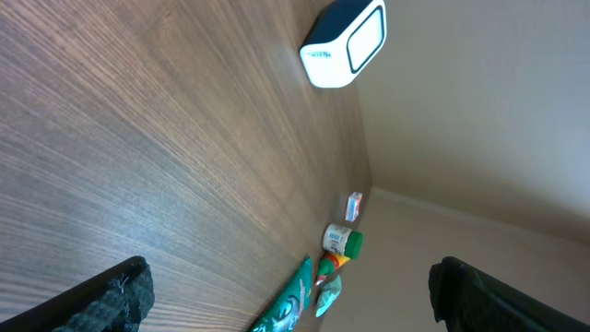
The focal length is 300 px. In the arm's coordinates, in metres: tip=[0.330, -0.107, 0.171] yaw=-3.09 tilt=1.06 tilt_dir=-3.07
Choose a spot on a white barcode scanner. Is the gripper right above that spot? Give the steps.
White barcode scanner: at (345, 40)
Going straight down, the gripper lands at: (23, 154)
Offset right in the image ≈ 0.348 m
Offset up in the image ≈ 0.055 m
Image right, in the arm's axes = (cos(yaw), sin(yaw)) = (cos(-3.09), sin(-3.09)) = (-0.999, -0.052)
Image up, in the arm's axes = (-sin(yaw), cos(yaw)) = (0.052, -0.999)
Move = offset right × image right + offset up × image up = 0.348 × (-0.999, -0.052) + 0.055 × (0.052, -0.999) = (-0.345, -0.073) m
Target = tip + move = (0.330, -0.107) + (-0.345, -0.073) = (-0.015, -0.180) m
Distance to move = √((-0.345)² + (-0.073)²) = 0.353 m
Lined up (within 0.02 m)? 0.353 ≥ 0.02, so no
